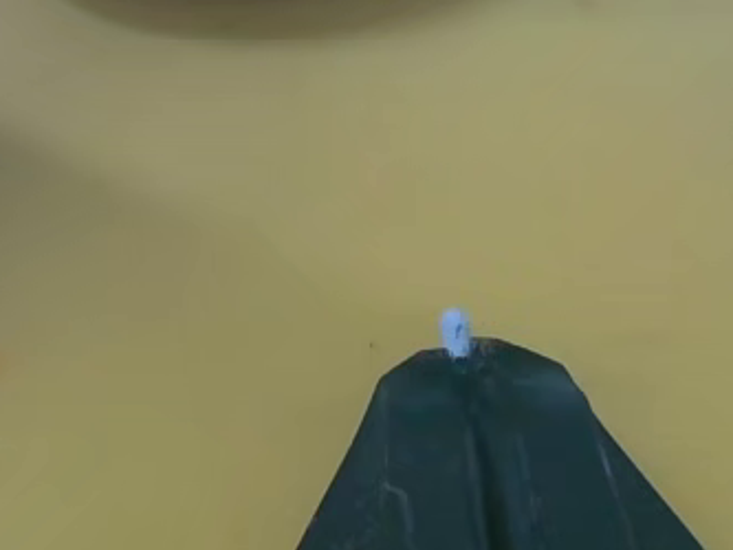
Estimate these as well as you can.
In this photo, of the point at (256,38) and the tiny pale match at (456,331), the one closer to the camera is the tiny pale match at (456,331).
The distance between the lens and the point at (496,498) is 2.7in.
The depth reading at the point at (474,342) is 3.8in.
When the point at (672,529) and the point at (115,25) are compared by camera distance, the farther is the point at (115,25).
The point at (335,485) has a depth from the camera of 2.9in.
